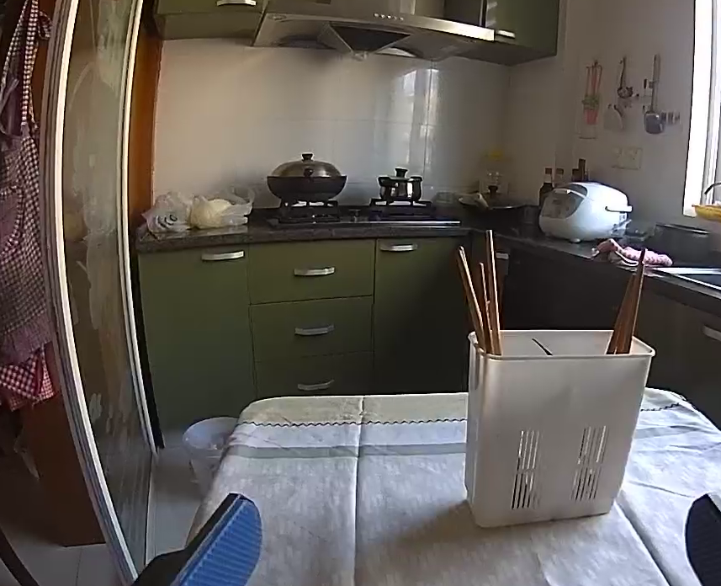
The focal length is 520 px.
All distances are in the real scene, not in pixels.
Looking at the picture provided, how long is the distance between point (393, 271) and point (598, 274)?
0.837m

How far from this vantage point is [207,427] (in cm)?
168.3

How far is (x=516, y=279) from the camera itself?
1.718 meters

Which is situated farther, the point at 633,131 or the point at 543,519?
the point at 633,131

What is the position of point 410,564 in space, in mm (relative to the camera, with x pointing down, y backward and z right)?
(206, -357, 31)

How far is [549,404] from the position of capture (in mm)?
361

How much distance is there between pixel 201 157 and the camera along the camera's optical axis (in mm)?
2175

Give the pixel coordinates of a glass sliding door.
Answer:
(107, 278)

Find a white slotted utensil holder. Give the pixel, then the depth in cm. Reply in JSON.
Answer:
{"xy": [559, 429], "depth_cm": 36.8}

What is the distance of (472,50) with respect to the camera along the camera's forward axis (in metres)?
2.248

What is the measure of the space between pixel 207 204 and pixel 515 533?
5.832 ft

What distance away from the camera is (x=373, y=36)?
2011 millimetres

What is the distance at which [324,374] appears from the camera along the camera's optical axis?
1.994 metres

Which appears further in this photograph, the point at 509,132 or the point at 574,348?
the point at 509,132

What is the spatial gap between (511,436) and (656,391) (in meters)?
0.418

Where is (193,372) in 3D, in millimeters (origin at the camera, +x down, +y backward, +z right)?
(274, -1841, -629)

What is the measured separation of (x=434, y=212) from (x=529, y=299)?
755 mm

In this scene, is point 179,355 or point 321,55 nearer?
point 179,355

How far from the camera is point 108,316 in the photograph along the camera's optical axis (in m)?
1.288
